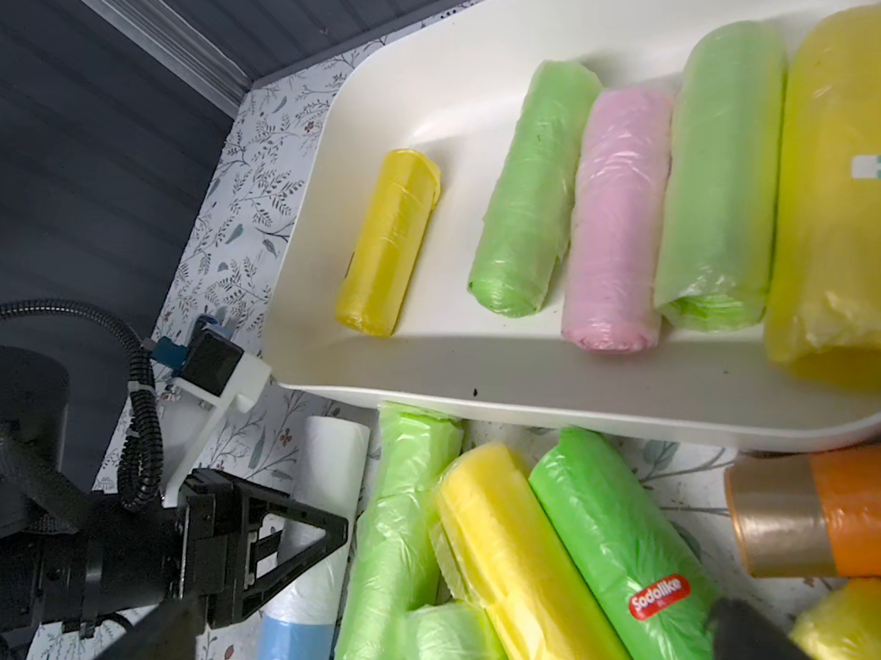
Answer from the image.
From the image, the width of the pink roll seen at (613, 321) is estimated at 47 mm.
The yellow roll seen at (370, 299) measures 44 mm across.
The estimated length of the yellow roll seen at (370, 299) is 132 mm.
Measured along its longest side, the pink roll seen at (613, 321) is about 137 mm.
